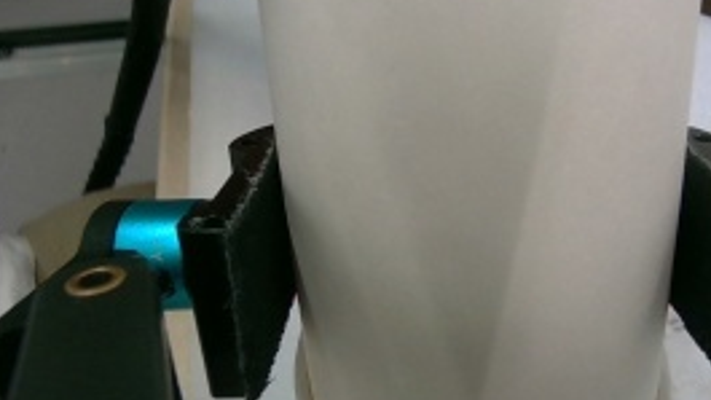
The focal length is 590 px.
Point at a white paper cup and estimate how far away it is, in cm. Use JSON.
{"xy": [481, 143], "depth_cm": 7.1}
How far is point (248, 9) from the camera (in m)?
0.323
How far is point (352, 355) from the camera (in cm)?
8.9
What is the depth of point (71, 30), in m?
1.411
